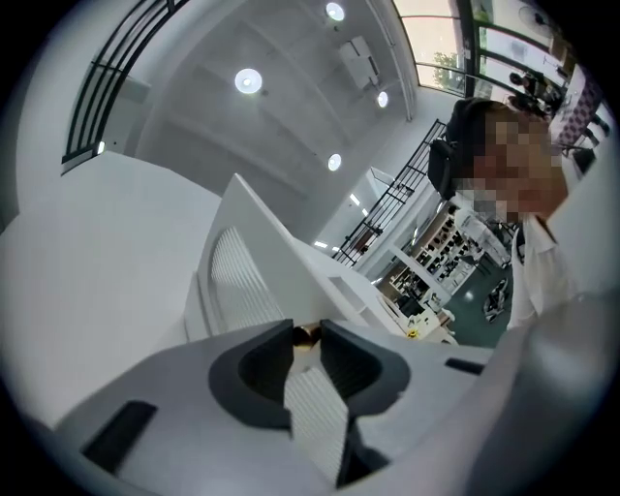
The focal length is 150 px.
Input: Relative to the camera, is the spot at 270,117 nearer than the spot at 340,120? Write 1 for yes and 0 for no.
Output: 1
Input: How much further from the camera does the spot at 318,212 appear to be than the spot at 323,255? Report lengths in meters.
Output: 3.7 m.
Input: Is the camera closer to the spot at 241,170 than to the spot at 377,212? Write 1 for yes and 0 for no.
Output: 1
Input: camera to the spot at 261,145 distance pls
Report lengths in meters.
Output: 3.6 m.
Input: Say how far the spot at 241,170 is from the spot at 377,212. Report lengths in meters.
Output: 4.9 m.
